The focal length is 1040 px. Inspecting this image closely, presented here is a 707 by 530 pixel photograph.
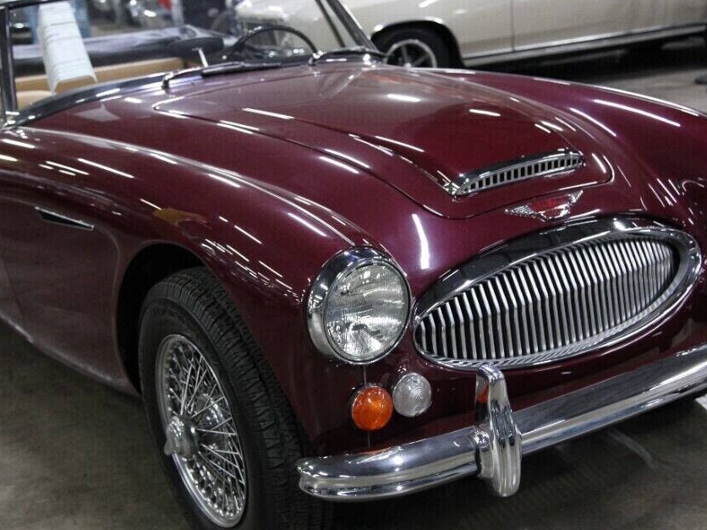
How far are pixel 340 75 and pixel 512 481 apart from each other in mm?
1635

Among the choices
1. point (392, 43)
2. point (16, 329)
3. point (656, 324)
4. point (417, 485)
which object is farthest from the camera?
point (392, 43)

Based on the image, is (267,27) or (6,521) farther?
(267,27)

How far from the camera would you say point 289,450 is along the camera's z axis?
2.00 meters

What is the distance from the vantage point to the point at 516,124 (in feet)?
8.15

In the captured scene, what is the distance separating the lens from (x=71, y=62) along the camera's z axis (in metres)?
3.27

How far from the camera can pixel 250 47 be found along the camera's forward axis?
3511mm

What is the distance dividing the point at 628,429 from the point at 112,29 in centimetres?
261

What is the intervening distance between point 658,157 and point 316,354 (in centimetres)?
111

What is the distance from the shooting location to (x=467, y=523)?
7.83 ft

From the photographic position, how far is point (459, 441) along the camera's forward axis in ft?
6.33

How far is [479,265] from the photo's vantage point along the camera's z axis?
2.07 metres

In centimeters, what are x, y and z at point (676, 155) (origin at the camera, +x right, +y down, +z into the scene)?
(79, -27, 253)

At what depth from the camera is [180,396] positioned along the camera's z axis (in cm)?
236

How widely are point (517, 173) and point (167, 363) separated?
2.92 feet

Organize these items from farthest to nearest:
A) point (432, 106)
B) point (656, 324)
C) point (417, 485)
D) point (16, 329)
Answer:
1. point (16, 329)
2. point (432, 106)
3. point (656, 324)
4. point (417, 485)

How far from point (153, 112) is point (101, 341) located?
26.0 inches

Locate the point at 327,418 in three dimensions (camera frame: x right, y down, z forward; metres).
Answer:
(-0.05, 0.29, 1.93)

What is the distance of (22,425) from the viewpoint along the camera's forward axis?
3.12 meters

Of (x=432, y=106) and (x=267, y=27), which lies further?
(x=267, y=27)

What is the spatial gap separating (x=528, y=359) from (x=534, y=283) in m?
0.16

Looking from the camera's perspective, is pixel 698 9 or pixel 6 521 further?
pixel 698 9

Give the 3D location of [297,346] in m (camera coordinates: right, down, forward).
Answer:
(-0.10, 0.15, 1.91)
